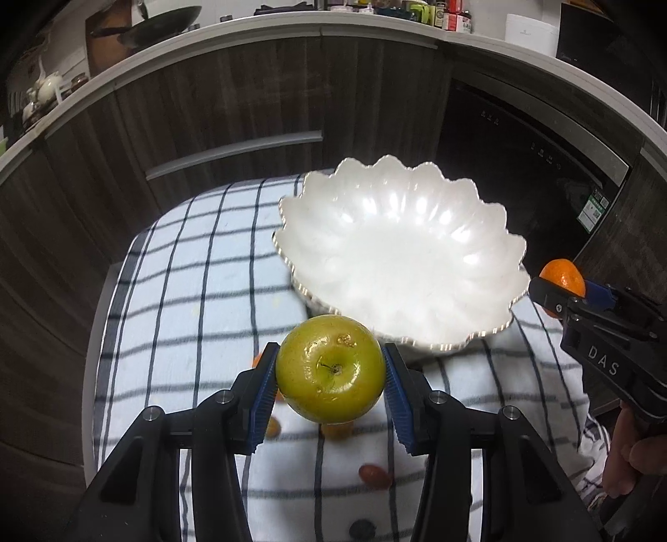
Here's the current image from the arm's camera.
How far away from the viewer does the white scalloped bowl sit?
approx. 31.0 centimeters
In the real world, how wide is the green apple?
approx. 4.2 centimeters
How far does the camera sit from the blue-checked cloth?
approx. 27.7 centimeters
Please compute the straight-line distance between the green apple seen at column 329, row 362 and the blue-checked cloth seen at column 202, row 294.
approx. 24.0 centimeters
